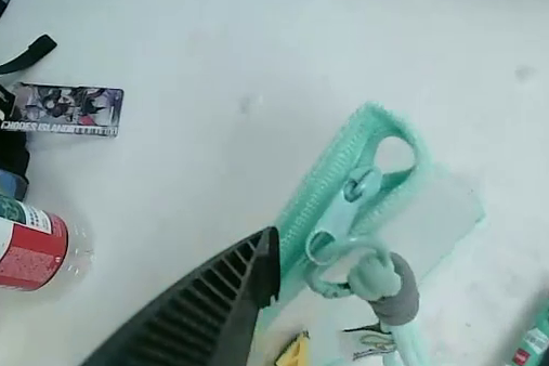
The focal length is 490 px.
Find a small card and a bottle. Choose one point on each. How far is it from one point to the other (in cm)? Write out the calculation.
Small card: at (65, 108), depth ~ 45.1 cm
Bottle: at (5, 238), depth ~ 33.0 cm
Difference in the image plane ~ 10.3 cm
Depth difference = 45.1 - 33.0 = 12.1 cm
Distance = sqrt(difference in the image plane**2 + depth difference**2) = sqrt(10.3**2 + 12.1**2) = 15.9 cm
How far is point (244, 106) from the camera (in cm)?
42.5
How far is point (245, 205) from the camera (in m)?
0.389
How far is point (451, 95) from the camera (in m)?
0.373
